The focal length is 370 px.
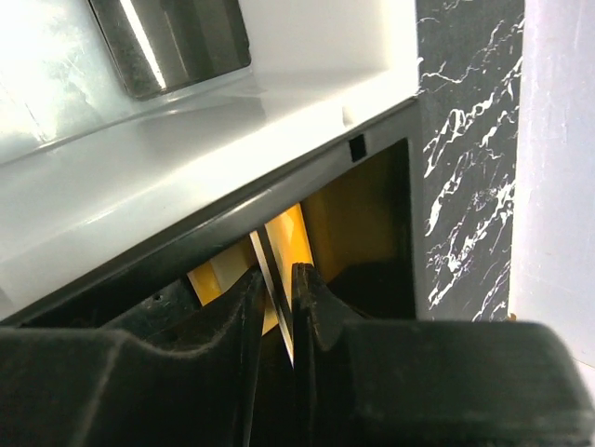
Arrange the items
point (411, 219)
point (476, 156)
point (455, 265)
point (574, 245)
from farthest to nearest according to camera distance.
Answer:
point (574, 245) > point (455, 265) > point (476, 156) > point (411, 219)

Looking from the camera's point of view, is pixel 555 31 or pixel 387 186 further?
pixel 555 31

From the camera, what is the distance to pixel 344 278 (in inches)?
7.46

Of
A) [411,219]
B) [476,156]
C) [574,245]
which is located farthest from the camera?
[574,245]

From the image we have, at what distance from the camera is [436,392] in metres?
0.030

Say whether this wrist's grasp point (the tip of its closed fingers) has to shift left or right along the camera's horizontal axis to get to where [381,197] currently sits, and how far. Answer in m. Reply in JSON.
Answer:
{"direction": "right", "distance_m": 0.040}

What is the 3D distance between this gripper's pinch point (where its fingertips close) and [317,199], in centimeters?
4.0

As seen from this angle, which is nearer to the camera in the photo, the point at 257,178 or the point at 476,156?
the point at 257,178

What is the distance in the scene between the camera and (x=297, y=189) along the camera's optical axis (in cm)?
9.3

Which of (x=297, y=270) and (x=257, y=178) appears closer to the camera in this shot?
(x=257, y=178)

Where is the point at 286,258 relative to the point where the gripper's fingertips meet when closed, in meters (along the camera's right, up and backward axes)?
(0.003, 0.002, -0.021)

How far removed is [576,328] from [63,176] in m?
0.651

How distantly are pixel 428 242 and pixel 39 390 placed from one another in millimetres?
321

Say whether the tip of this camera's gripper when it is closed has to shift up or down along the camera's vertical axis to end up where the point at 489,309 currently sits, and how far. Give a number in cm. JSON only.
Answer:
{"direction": "down", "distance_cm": 9.5}

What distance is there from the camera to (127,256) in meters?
0.069

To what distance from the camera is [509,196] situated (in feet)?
1.409

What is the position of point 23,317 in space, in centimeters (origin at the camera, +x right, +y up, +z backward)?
(-4.6, -1.5, -6.0)

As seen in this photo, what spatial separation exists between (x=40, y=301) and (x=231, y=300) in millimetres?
45

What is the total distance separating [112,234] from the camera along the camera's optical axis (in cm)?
6.7

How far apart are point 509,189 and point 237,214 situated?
43.3 centimetres

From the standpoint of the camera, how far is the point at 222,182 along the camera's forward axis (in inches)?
3.14

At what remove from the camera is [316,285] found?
111 mm

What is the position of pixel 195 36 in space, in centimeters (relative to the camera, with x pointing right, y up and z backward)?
(-3.9, 7.2, -13.8)

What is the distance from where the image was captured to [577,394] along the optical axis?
0.031 metres

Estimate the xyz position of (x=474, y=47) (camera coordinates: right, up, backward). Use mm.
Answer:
(141, 143, -290)

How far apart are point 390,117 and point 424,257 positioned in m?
0.066

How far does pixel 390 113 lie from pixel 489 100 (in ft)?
0.909
